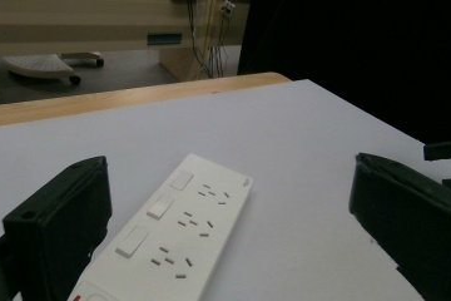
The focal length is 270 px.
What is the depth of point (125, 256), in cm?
21.7
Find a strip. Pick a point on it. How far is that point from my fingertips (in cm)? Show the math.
Where the fingertips would meet: pixel (225, 168), depth ≈ 11.4 cm
Strip: pixel (179, 231), depth ≈ 24.5 cm
Forward = object depth - fingertip depth = 24.5 - 11.4 = 13.1 cm
Right of the fingertips ≈ -3.0 cm
Down from the fingertips ≈ 6.5 cm
Total distance = √(forward² + right² + down²) = √(13.1² + (-3.0)² + 6.5²) = 14.9 cm
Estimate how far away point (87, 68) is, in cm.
202.8
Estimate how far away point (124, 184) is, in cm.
31.3
